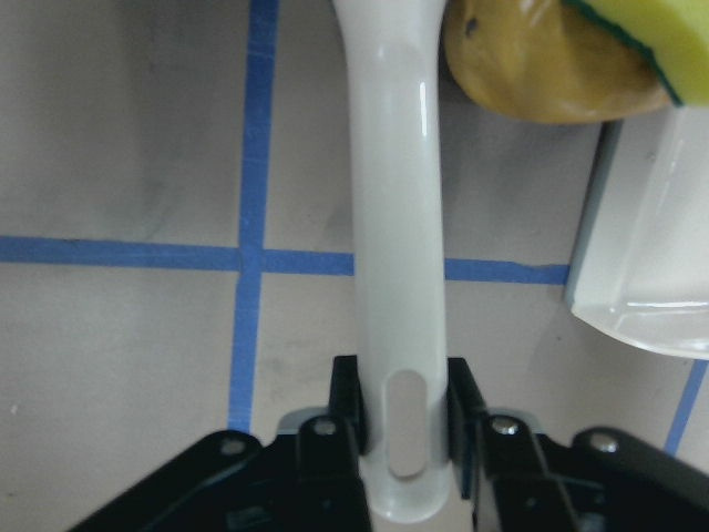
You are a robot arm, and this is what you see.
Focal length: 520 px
[request] Please identify which of pixel <134, 192> and pixel <618, 261> is nearest the camera. Tell me briefly.
[reply] Pretty sure it's pixel <134, 192>.
[request] Distance from camera: which is greater, pixel <209, 109> or pixel <84, 489>? Tell me briefly.
[reply] It's pixel <84, 489>.
[request] I want the one farther from the camera, pixel <146, 277> or pixel <475, 413>. Tell me briefly.
[reply] Pixel <146, 277>, it's more distant.
[request] So is pixel <197, 331> further from the camera than 10 centimetres, would you say?
[reply] Yes.
[request] how far between pixel <197, 331> and pixel <146, 277>
Tell me briefly.
[reply] Straight line: 3.0 centimetres.
[request] Find the distance between pixel <475, 413> and pixel <618, 261>. Tell me briefly.
[reply] Around 15.5 centimetres.
